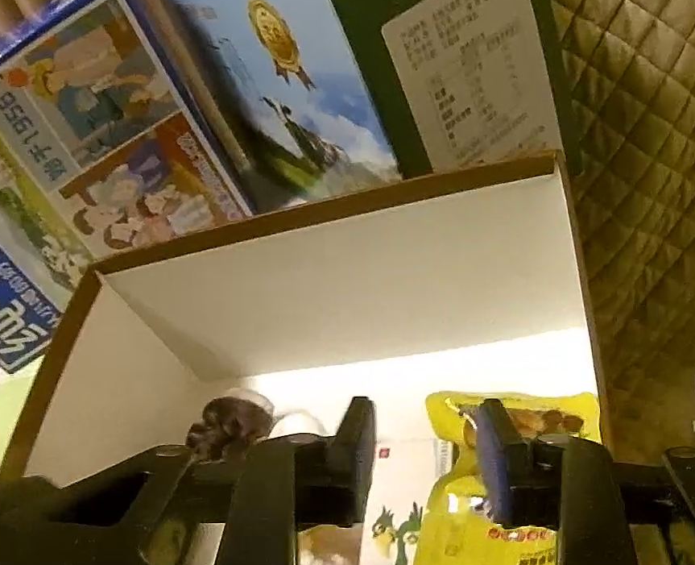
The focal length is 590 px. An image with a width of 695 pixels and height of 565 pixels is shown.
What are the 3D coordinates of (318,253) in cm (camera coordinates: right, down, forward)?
(-1.4, -1.3, 28.2)

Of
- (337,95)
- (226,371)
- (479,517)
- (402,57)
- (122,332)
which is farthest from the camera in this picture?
(226,371)

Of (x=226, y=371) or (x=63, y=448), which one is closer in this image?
(x=63, y=448)

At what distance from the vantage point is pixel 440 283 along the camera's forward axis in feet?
0.943

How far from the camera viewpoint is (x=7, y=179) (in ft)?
1.266

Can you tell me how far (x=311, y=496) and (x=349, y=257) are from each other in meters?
0.192

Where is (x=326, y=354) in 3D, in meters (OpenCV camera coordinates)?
(-0.012, 0.041, 0.343)

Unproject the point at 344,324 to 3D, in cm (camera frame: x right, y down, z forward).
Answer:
(-0.2, 2.2, 31.9)

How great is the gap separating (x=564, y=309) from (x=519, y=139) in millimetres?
101

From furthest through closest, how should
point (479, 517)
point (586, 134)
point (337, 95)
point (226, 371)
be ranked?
point (586, 134) → point (226, 371) → point (337, 95) → point (479, 517)

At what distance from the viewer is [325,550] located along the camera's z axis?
0.237 m

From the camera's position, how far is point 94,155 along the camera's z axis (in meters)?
0.401

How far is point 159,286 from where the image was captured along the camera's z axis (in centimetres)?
31.5

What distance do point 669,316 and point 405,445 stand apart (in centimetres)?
41.6

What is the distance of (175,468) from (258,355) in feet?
0.881

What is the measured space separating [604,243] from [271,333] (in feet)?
1.008

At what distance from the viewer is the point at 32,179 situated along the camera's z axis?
0.394m

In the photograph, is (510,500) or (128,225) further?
(128,225)

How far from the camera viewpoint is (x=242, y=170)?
0.499m

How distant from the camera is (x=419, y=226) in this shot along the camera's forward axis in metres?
0.262

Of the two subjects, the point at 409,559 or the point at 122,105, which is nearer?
the point at 409,559

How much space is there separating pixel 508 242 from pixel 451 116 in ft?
0.242

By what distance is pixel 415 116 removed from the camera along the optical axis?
0.279m
